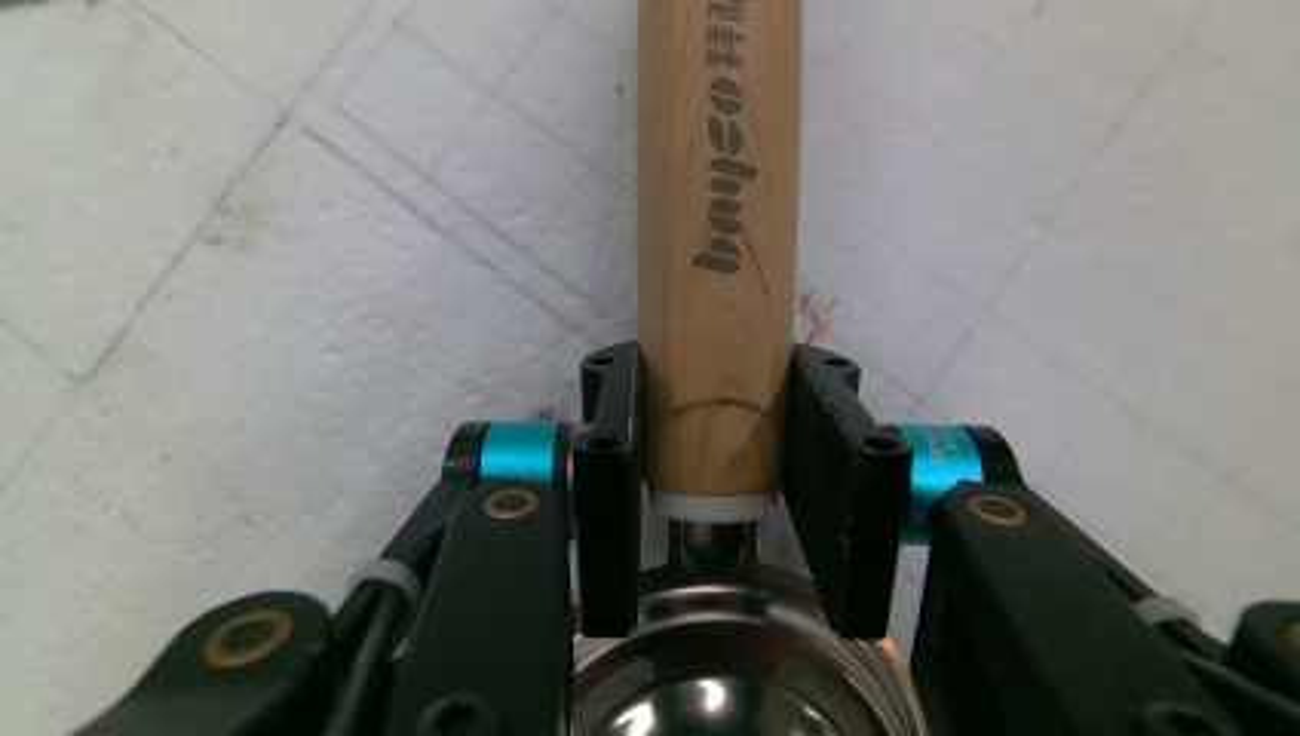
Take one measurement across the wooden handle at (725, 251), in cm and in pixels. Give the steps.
Physical size: about 2.0 cm
Opposite edges: (638, 250), (791, 253)
Size in pixels = sqrt((791 - 638)^2 + (253 - 250)^2) = 153 px
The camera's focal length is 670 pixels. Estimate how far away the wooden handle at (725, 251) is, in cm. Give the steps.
Distance from the camera = focal length * physical size / size in pixels = 670 * 2.0 / 153 = 8.8 cm
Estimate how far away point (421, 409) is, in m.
0.122
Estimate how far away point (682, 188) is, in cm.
8.4
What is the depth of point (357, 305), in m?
0.125
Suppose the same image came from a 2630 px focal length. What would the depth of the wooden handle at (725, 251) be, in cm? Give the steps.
Distance from the camera = focal length * physical size / size in pixels = 2630 * 2.0 / 153 = 34.4 cm
